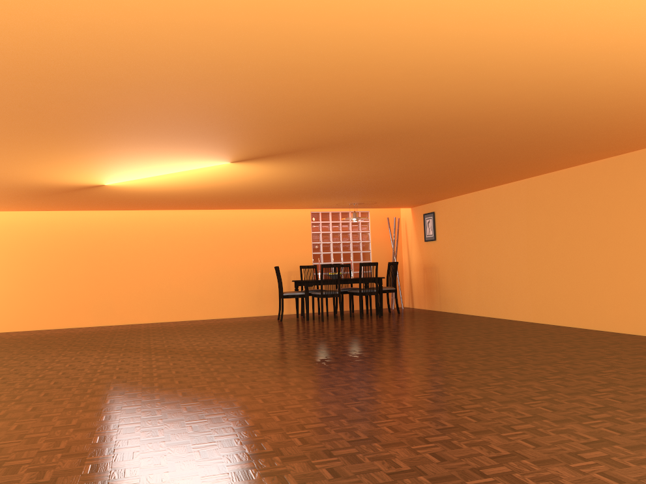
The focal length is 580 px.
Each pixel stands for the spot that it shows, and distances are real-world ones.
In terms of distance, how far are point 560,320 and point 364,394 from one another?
388 cm

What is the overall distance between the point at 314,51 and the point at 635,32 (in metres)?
1.41

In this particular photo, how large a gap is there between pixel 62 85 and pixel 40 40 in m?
0.58

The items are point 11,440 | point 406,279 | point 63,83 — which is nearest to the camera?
point 11,440

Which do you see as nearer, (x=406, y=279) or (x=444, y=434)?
(x=444, y=434)

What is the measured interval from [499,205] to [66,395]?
5.61 metres

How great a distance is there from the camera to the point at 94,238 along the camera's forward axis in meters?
8.80

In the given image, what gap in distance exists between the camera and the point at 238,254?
30.9 ft

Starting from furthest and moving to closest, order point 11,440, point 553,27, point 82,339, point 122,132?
point 82,339
point 122,132
point 11,440
point 553,27

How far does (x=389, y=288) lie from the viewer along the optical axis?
8.83m

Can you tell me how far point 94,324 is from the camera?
28.6 ft

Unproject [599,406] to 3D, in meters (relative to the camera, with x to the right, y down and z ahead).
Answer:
(1.38, 0.82, 2.88)

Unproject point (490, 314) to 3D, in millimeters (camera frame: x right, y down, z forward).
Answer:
(2232, 973, 7702)

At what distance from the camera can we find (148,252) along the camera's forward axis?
902 cm

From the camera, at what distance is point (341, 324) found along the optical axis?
7.60 metres

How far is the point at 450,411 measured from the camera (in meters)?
2.89

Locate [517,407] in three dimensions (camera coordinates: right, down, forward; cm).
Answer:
(98, 83, 291)

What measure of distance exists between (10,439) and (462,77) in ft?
9.35

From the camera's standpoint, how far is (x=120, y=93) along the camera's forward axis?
308 cm

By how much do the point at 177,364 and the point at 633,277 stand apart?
166 inches

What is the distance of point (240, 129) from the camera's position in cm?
398

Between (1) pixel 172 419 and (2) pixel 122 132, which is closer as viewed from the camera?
(1) pixel 172 419

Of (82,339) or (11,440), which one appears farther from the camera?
(82,339)
